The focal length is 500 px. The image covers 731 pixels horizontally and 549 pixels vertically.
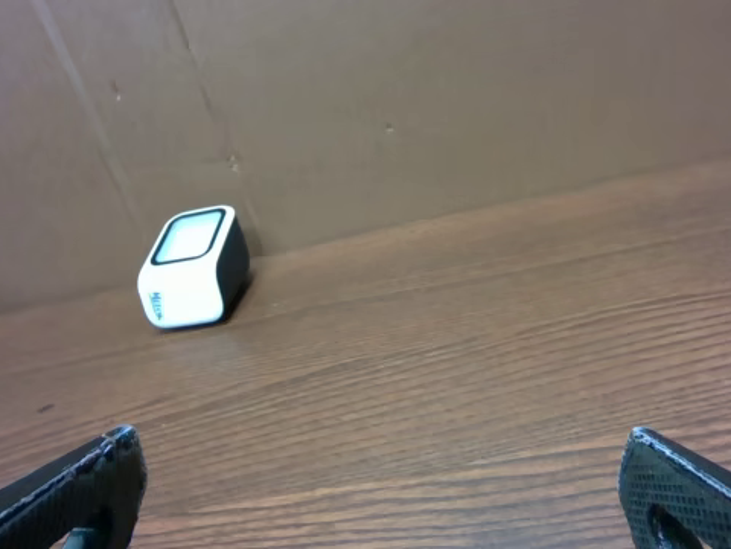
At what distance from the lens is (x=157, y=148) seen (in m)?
0.595

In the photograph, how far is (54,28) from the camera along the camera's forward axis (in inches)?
21.16

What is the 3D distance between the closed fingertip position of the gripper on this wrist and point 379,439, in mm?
242

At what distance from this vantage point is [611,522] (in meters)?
0.240

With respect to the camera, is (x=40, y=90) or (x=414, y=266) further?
(x=40, y=90)

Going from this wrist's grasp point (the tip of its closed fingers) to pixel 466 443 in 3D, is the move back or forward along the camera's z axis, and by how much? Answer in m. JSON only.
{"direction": "forward", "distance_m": 0.210}

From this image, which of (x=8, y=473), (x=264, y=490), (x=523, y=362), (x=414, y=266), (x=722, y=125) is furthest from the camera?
(x=722, y=125)

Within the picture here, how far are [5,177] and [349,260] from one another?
0.442 m

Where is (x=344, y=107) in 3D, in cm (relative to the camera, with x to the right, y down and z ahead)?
(-2.3, -19.1, 56.5)

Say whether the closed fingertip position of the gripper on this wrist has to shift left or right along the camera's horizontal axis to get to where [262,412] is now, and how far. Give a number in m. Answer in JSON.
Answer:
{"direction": "left", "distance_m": 0.080}

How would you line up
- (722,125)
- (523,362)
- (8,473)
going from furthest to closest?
(722,125) > (8,473) > (523,362)

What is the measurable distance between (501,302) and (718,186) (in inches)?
11.54

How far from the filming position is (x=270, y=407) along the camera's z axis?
15.00 inches

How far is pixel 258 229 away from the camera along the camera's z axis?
63.9cm

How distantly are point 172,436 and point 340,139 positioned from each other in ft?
1.203

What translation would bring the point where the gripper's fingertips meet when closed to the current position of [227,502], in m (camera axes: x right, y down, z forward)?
(-0.089, 0.109, 0.218)

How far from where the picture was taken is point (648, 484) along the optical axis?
84mm

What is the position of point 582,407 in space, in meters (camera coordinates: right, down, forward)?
(0.136, 0.084, 0.306)

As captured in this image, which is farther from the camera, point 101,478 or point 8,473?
point 8,473

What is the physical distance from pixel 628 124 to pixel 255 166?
1.454ft

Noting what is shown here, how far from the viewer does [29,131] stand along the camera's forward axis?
59.0 cm

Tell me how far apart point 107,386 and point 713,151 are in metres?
0.711

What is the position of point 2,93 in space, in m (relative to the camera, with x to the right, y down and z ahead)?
(-0.416, -0.207, 0.572)

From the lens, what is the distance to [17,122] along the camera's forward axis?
23.08 inches

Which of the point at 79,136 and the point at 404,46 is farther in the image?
the point at 79,136

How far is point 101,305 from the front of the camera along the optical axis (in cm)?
63.4

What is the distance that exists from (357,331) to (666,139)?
1.437 feet
